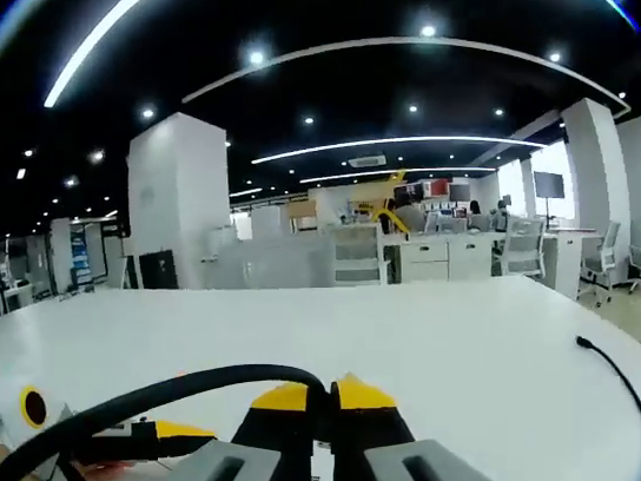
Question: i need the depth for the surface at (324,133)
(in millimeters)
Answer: 4533 millimeters

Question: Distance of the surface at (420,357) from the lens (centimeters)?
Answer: 29 centimeters

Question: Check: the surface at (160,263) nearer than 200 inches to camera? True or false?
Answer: True

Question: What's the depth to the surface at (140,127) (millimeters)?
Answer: 2668 millimeters

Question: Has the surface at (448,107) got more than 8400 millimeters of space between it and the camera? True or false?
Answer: False

